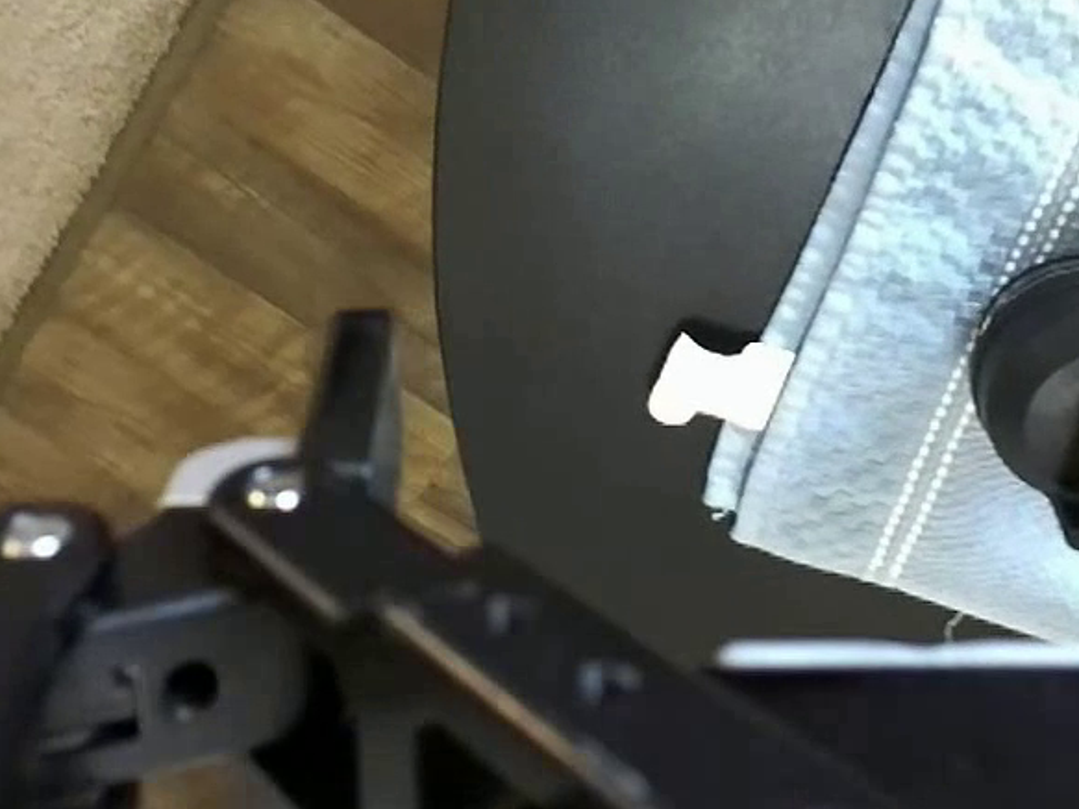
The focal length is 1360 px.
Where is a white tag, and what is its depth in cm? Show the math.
Pixel: (720, 384)
Edges: (657, 377), (782, 389)
Size in the image = √((782 - 657)² + (389 - 377)²) = 126 px
Physical size ≈ 4.5 cm
Depth = focal length · physical size / size in the image = 1360 · 4.5 / 126 = 48.6 cm
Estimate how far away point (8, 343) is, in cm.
141.9
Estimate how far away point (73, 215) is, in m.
1.361
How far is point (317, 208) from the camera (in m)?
1.295
